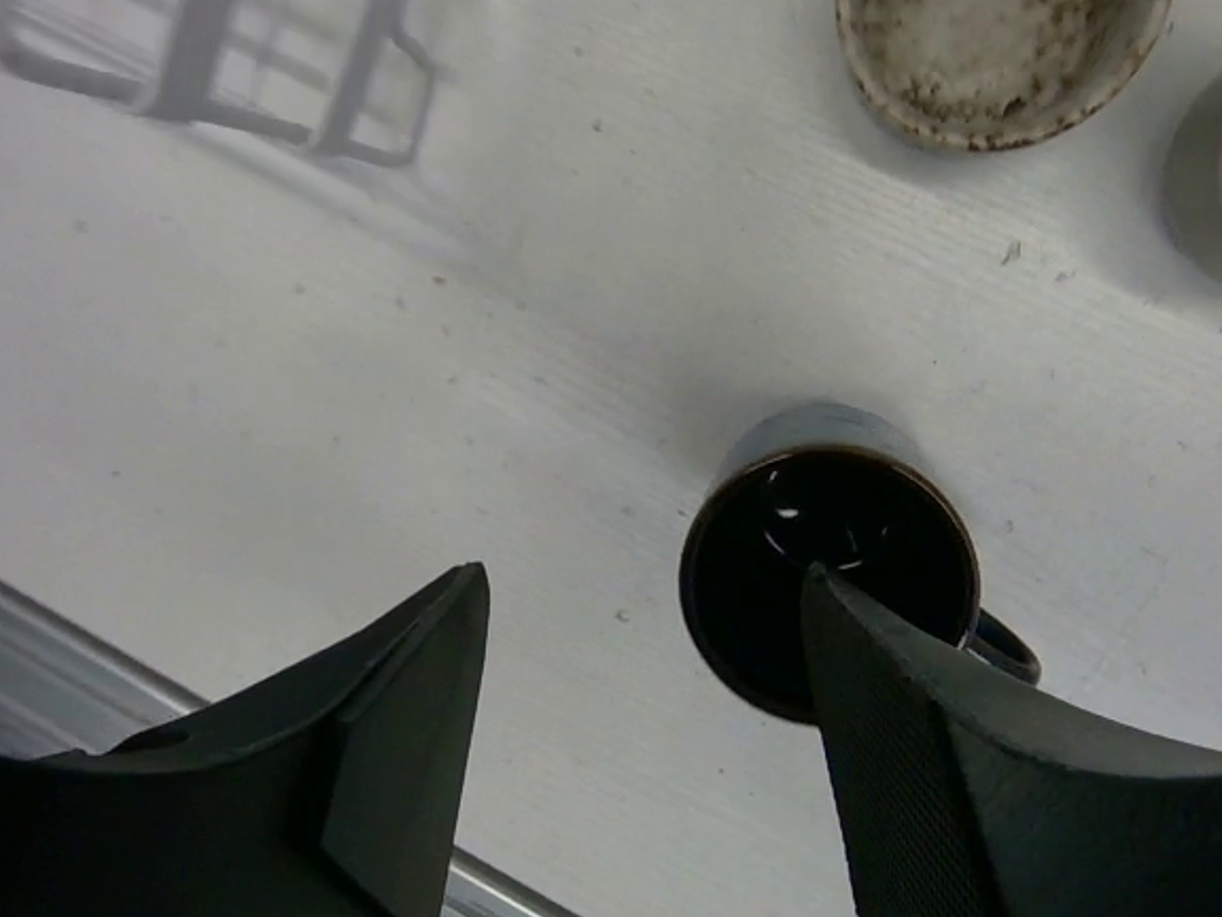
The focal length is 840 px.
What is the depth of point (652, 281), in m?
0.252
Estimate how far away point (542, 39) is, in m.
0.245
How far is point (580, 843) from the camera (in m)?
0.296
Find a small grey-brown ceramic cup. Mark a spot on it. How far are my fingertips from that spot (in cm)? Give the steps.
Where the fingertips would meet: pixel (639, 559), depth ≈ 14.9 cm
Small grey-brown ceramic cup: pixel (985, 43), depth ≈ 21.6 cm
Ahead = object depth - fingertip depth = 21.6 - 14.9 = 6.7 cm
Right of the fingertips ≈ 9.0 cm
Down from the fingertips ≈ -12.6 cm
Straight-line distance = √(ahead² + right² + down²) = √(6.7² + 9.0² + (-12.6)²) = 16.9 cm
